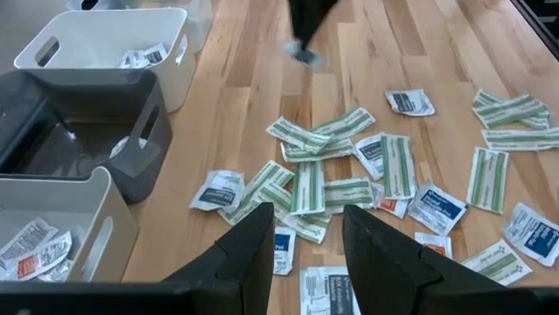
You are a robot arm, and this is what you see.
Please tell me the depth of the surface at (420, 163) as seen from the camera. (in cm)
Depth: 36.0 centimeters.
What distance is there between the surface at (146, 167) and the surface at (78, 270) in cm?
Looks like 13.6 centimeters.
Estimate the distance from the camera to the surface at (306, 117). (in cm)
I'd say 41.9 centimeters.
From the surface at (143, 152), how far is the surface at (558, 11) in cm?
It comes to 90.9 centimeters.
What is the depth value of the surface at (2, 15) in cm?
Roughly 262.6 centimeters from the viewpoint.
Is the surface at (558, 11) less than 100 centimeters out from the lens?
Yes.
